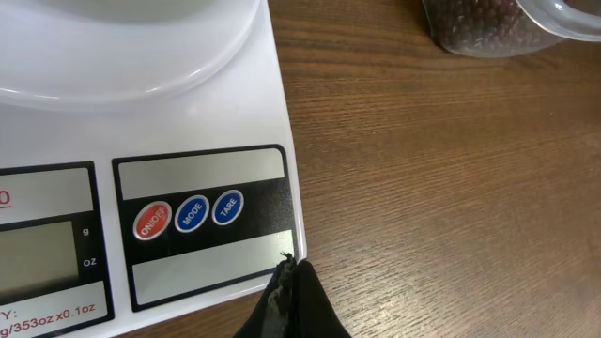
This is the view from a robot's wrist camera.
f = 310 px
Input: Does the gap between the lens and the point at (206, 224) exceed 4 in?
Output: yes
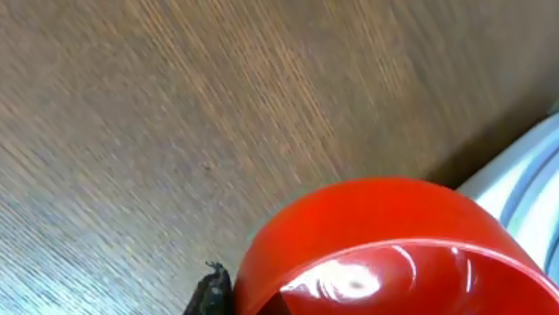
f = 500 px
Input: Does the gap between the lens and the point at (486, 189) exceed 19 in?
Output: no
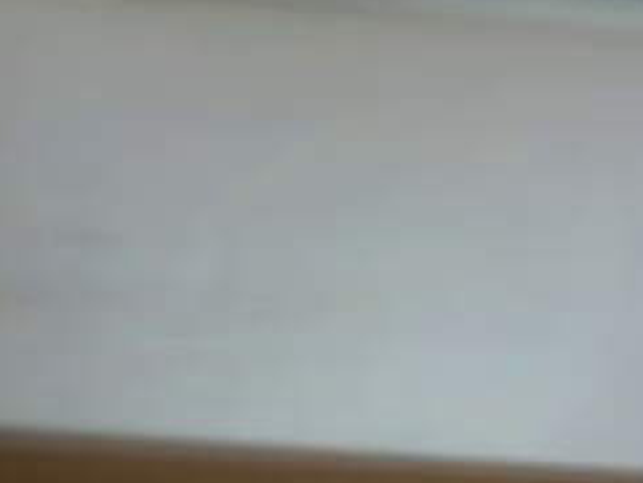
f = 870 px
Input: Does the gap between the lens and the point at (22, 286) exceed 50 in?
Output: no
